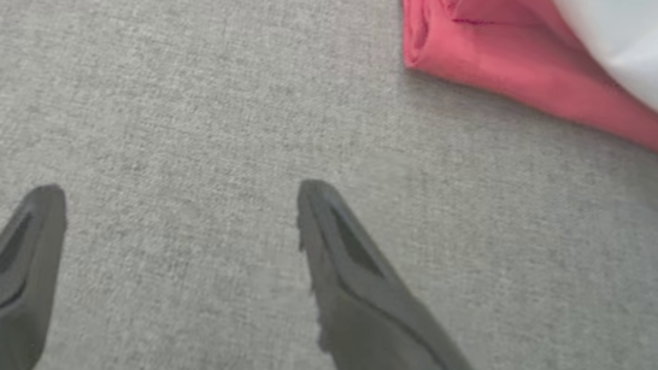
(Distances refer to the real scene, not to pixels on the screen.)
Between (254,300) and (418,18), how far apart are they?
0.10m

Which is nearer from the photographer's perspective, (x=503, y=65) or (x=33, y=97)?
(x=33, y=97)

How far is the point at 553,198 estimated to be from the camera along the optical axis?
18.2 centimetres

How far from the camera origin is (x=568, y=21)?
18.4 cm

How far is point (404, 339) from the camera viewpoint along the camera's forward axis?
0.08 metres

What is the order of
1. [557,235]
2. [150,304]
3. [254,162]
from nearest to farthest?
[150,304] < [254,162] < [557,235]

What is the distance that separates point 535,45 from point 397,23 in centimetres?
4.1

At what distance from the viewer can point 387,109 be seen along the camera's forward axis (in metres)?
0.18

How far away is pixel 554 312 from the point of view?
6.51 inches

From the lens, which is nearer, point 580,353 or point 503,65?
point 580,353

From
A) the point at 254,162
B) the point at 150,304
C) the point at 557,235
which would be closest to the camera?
the point at 150,304

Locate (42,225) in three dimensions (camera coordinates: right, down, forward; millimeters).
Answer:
(-44, 7, 86)

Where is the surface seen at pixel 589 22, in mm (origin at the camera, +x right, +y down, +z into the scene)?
(69, -45, 179)

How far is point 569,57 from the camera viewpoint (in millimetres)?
194

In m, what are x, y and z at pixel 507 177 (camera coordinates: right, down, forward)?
(0.048, -0.002, 0.181)

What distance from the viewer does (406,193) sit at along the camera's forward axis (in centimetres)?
16.7

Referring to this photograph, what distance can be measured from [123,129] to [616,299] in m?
0.14

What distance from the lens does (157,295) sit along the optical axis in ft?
0.44

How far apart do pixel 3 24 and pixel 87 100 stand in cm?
3.7

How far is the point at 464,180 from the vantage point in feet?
0.57

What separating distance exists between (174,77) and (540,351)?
0.379 feet

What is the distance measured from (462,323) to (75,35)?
0.13 metres

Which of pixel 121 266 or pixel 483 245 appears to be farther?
pixel 483 245
